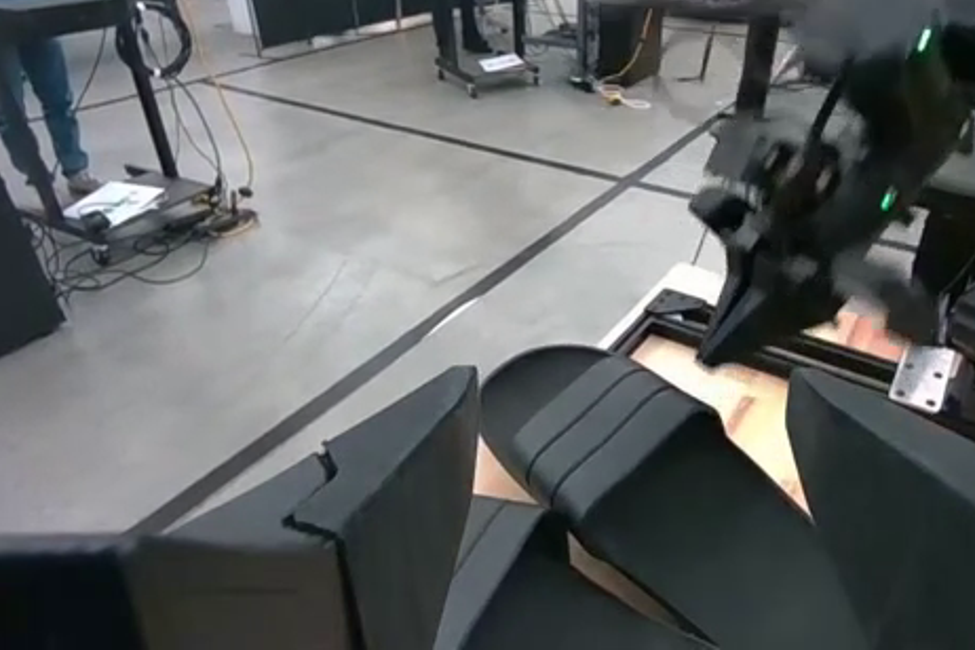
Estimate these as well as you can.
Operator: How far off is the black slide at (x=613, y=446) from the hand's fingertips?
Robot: 280 mm
